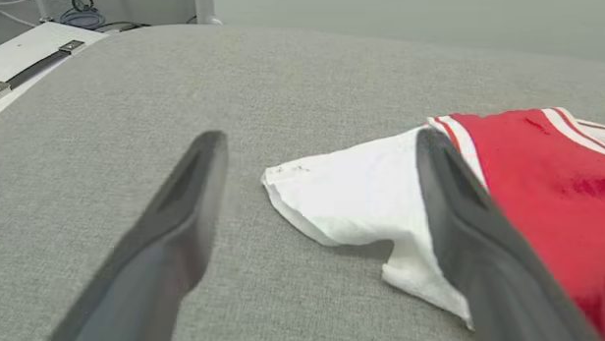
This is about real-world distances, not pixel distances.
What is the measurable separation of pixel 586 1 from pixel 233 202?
58.4cm

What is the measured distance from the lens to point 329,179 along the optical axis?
0.888ft

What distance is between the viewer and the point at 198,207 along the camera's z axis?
86 millimetres

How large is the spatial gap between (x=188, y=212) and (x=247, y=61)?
1.121 feet

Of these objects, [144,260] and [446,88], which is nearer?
[144,260]

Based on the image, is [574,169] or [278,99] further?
[278,99]

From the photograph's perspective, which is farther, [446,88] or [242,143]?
[446,88]

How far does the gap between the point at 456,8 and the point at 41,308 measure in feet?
2.017

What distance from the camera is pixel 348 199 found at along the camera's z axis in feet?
0.844

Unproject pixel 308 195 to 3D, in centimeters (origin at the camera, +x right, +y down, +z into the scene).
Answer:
(0.3, 1.3, 26.5)

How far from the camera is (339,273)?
0.804 feet

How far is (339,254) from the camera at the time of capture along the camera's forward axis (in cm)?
25.3

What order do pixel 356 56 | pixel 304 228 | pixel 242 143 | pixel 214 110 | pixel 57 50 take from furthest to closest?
pixel 57 50
pixel 356 56
pixel 214 110
pixel 242 143
pixel 304 228

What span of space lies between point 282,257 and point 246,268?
1.9 centimetres

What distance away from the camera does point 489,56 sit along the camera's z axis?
1.413 ft

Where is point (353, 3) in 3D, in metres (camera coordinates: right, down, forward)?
(0.074, -0.245, 0.681)

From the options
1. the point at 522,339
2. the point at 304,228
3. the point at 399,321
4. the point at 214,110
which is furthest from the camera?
the point at 214,110

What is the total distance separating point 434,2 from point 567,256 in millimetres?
501

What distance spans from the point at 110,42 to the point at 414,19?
425 mm

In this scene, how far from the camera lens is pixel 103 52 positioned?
440 millimetres

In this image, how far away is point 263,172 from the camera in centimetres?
29.7

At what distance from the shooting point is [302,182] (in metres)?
0.272

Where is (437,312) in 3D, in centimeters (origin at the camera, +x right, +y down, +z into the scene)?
(6.3, 6.5, 23.1)
